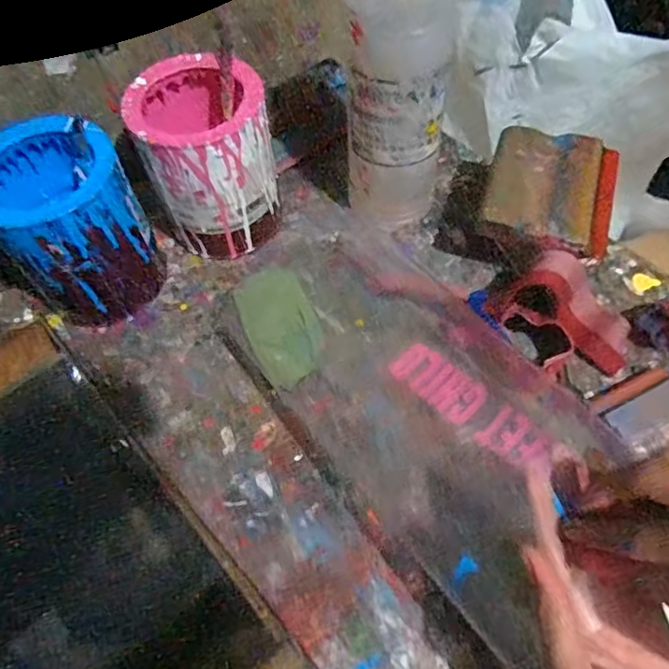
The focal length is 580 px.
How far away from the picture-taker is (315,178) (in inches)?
23.48

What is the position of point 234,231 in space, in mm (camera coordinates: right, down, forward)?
(-89, -92, 516)

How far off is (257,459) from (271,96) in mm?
374

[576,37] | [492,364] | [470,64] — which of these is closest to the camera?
[492,364]

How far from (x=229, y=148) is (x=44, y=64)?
19.2cm

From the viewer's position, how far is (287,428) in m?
0.453

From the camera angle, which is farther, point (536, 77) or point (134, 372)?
point (536, 77)

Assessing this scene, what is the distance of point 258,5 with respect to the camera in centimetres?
59.8

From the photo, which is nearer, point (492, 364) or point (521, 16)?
point (492, 364)

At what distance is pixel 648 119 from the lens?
0.781 metres

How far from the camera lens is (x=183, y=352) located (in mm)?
493

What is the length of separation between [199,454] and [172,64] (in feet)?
1.051

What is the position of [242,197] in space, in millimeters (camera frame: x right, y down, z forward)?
(-78, -116, 488)

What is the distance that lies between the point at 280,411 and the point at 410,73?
0.273 m

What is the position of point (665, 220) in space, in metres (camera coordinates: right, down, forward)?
(0.814, -0.281, 1.419)

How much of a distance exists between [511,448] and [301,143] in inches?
14.55

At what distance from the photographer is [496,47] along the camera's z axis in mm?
678

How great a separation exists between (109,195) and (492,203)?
301 mm

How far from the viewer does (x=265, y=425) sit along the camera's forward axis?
1.494 feet

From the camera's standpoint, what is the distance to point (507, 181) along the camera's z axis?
0.484 m

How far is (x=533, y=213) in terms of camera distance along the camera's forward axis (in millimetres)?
464

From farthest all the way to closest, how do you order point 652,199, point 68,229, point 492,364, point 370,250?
point 652,199, point 370,250, point 492,364, point 68,229

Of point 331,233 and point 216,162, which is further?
point 331,233
